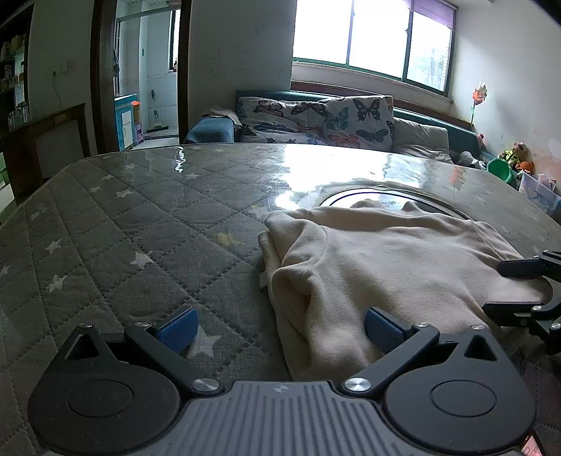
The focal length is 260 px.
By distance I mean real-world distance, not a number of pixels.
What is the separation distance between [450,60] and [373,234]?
3518 mm

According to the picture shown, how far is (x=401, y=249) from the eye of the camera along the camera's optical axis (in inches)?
8.44

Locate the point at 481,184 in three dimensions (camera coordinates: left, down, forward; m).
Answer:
(-0.491, -0.157, 0.489)

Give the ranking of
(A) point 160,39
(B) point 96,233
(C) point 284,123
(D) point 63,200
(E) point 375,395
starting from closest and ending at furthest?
(E) point 375,395 < (B) point 96,233 < (D) point 63,200 < (C) point 284,123 < (A) point 160,39

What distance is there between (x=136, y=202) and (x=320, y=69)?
8.317 ft

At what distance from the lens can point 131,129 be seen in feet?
8.846

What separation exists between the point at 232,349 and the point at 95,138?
241.6 centimetres

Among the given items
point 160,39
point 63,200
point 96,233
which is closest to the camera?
point 96,233

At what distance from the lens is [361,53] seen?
210.6cm

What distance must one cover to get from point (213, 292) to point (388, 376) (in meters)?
0.141

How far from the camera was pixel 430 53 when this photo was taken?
2.036 m

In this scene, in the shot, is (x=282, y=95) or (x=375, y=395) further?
(x=282, y=95)

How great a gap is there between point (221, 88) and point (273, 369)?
200.8 centimetres

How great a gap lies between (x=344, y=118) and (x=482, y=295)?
5.761 feet

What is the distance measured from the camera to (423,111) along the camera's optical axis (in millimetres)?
2047

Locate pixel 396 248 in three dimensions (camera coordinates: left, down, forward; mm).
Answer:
(-102, 0, 217)

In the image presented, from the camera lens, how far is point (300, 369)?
129mm

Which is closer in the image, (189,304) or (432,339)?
(432,339)

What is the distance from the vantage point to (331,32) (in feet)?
6.404

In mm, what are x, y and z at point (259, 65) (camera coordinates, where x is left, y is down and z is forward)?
(160, -1345, 1577)

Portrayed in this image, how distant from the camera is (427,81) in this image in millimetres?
2271

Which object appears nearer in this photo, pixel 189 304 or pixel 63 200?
pixel 189 304

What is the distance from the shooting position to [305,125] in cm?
161.4
